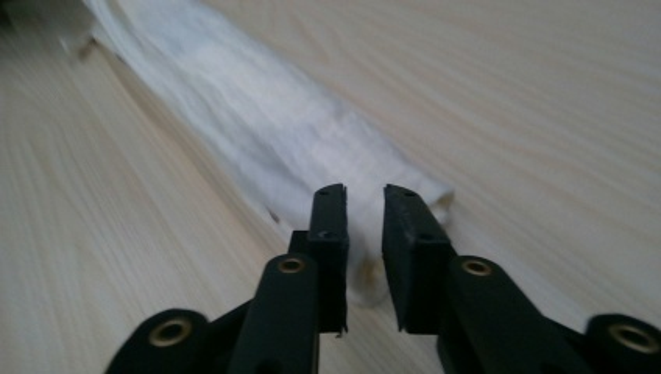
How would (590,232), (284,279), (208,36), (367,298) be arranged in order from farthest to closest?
1. (208,36)
2. (590,232)
3. (367,298)
4. (284,279)

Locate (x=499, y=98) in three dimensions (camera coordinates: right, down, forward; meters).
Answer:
(0.095, -0.049, 0.189)

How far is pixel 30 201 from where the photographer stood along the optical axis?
18.2 centimetres

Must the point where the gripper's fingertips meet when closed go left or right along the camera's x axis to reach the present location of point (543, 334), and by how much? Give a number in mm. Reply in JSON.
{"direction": "right", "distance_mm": 24}

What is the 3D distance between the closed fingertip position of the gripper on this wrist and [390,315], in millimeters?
47

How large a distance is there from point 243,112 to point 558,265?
166mm

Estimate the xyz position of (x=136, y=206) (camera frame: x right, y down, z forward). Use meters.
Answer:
(-0.099, 0.010, 0.173)

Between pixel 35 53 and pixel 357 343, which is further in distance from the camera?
pixel 35 53

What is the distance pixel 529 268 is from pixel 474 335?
0.10 meters

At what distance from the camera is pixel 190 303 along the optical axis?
0.471ft

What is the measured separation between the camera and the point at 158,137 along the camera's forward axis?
0.647 ft

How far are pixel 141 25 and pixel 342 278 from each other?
247mm

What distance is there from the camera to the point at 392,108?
0.632 ft

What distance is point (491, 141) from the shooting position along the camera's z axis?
0.17 meters

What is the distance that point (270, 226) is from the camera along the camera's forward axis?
0.16 m

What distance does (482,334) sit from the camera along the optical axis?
0.170ft

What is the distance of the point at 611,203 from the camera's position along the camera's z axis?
150 millimetres

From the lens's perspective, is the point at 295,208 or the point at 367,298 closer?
the point at 367,298

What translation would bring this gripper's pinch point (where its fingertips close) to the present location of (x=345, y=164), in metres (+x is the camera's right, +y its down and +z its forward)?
(-0.002, -0.017, 0.039)

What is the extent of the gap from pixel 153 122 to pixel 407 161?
6.02 inches

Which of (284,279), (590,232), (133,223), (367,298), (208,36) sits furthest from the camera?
(208,36)

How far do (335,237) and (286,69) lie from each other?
15.1cm

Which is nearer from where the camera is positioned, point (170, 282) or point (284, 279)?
point (284, 279)

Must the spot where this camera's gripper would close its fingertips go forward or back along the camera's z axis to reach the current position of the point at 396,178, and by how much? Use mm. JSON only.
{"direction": "forward", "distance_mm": 33}

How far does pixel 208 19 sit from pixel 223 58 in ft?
0.14

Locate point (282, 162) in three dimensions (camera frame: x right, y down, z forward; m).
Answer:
(-0.022, -0.011, 0.162)

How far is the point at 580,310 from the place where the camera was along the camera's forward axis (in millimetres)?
128
